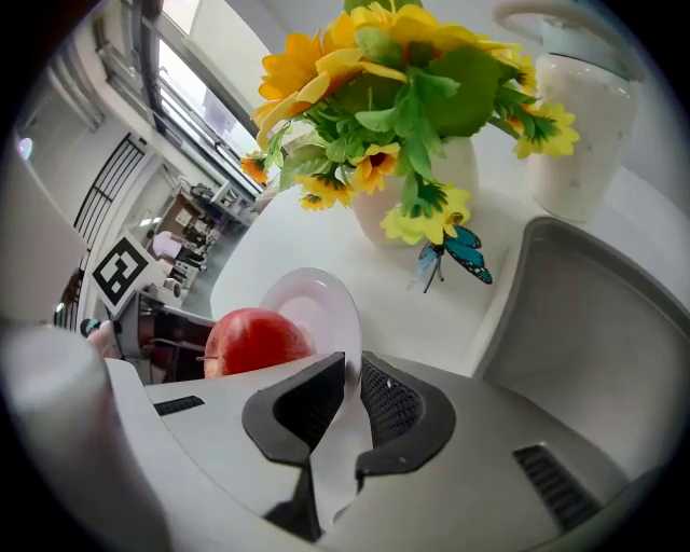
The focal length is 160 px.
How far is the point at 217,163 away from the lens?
5.703 ft

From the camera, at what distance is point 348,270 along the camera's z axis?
0.164 metres

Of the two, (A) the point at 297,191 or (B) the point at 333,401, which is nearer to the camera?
(B) the point at 333,401

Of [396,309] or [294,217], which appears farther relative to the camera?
[294,217]

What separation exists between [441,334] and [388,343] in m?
0.038

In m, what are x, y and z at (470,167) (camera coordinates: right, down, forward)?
(0.087, -0.079, 0.091)

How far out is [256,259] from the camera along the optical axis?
278mm

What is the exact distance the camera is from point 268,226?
32.0 centimetres

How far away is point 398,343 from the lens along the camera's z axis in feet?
0.365

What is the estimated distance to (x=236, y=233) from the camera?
249.7cm

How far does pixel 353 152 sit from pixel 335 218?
0.157 metres

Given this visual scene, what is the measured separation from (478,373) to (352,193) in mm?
114

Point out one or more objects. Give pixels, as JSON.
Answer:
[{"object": "apple", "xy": [254, 340]}, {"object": "plate", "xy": [323, 307]}]

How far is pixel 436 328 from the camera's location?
0.104 meters

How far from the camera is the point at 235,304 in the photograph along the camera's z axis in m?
0.244

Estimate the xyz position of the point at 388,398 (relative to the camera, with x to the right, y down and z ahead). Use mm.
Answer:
(20, 66, 74)

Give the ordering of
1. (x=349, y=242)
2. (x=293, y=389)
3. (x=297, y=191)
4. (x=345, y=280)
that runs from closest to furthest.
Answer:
(x=293, y=389) → (x=345, y=280) → (x=349, y=242) → (x=297, y=191)

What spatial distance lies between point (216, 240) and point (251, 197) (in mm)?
1839
